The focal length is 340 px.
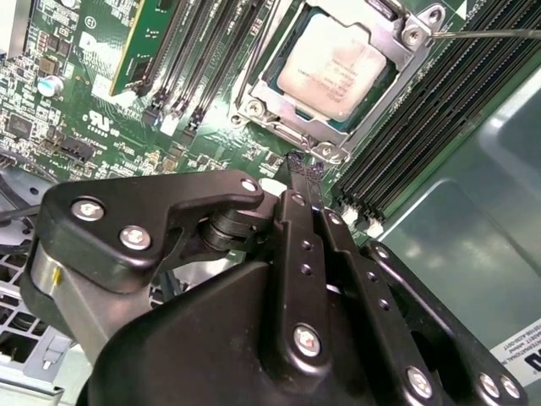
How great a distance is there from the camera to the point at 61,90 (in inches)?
6.93

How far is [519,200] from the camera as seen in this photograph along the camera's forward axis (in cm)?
15.1

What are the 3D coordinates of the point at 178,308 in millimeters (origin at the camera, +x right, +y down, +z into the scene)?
(-18, 21, 66)

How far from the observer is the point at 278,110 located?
0.574 ft

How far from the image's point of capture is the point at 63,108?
0.181 metres

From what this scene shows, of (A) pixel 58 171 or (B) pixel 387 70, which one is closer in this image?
(B) pixel 387 70

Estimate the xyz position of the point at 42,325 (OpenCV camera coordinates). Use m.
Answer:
(-0.139, 0.076, 0.204)

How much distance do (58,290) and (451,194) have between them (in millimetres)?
189

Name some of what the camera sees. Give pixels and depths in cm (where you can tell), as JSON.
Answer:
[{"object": "silvery cover", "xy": [296, 130], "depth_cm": 18.3}, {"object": "thin lever", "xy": [486, 35]}, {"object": "chip", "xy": [334, 68], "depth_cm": 16.3}, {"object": "socket", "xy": [317, 115], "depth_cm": 17.7}]

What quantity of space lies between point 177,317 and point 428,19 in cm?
17.0

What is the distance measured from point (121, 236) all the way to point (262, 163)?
0.448 ft

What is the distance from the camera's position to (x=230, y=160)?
199mm

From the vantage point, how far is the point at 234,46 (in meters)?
0.162

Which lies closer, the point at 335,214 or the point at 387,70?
the point at 335,214

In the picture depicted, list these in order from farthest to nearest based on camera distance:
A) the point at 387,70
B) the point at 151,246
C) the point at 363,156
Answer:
the point at 363,156 → the point at 387,70 → the point at 151,246

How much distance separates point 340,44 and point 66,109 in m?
0.148

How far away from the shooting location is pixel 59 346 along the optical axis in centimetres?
19.9

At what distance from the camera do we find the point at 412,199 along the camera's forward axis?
21.0cm
